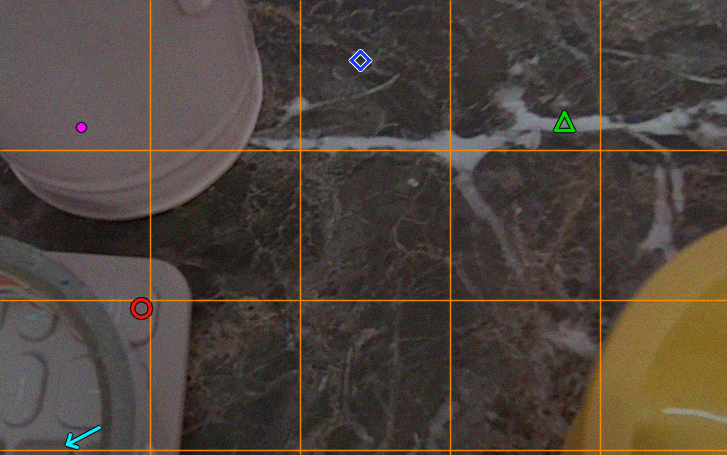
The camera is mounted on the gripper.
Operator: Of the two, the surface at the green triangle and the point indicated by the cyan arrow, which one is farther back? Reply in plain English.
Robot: I'd go with the surface at the green triangle.
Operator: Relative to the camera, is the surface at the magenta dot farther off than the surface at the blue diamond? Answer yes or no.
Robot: No.
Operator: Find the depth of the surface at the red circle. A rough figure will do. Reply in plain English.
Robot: It's roughly 17 centimetres from the lens.
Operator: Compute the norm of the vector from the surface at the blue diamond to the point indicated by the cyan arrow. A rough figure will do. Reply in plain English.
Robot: Straight line: 15 centimetres.
